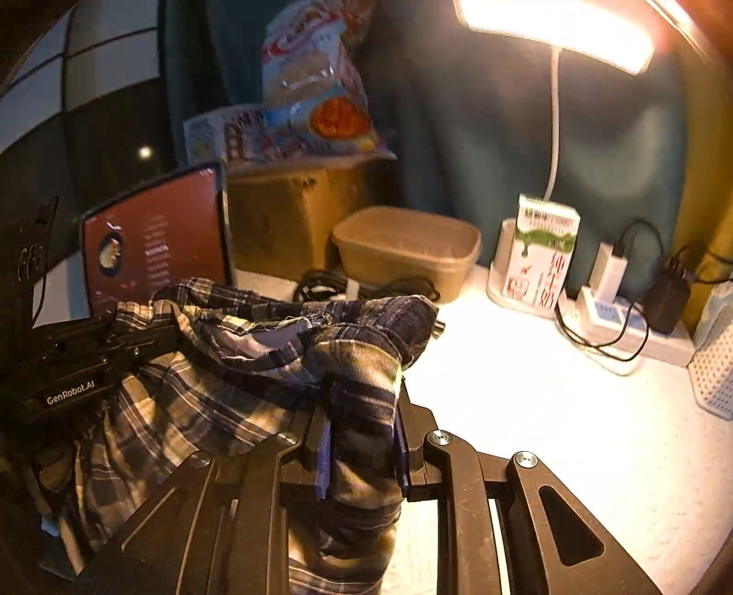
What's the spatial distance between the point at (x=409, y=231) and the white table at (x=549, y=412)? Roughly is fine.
about 9 in
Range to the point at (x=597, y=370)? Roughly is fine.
about 8 in
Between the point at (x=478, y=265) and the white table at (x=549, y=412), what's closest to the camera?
the white table at (x=549, y=412)
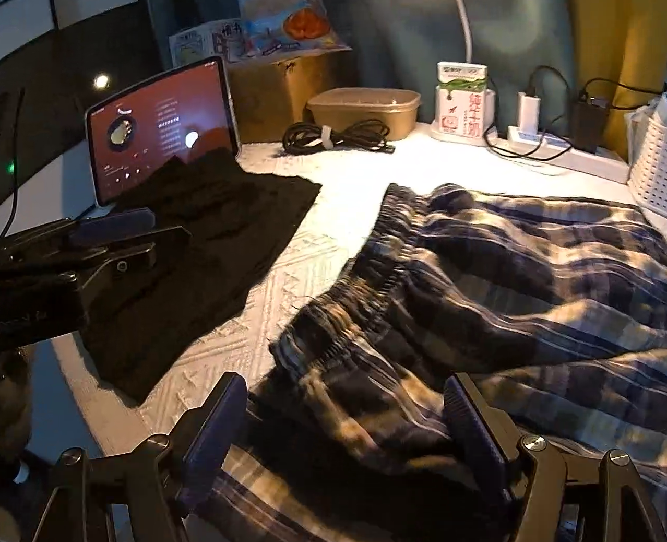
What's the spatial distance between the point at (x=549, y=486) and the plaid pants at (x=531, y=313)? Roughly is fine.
about 3 in
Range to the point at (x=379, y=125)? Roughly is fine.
about 16 in
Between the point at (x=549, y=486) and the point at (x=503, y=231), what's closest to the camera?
the point at (x=549, y=486)
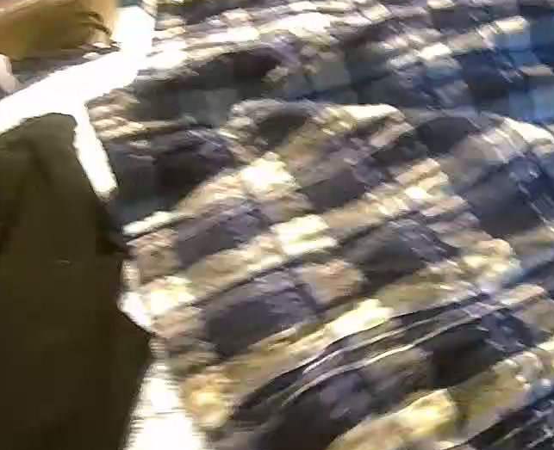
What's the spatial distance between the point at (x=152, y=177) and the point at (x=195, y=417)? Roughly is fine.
about 4 in
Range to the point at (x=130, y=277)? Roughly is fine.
about 7 in
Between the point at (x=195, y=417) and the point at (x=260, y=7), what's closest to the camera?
the point at (x=195, y=417)
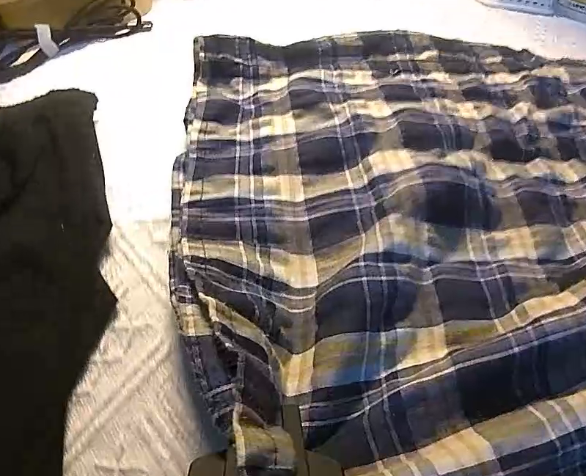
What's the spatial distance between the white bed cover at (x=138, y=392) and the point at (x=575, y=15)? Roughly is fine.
about 23 in
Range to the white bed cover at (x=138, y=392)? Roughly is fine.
about 5 in
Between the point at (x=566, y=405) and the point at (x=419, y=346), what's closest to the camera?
the point at (x=566, y=405)
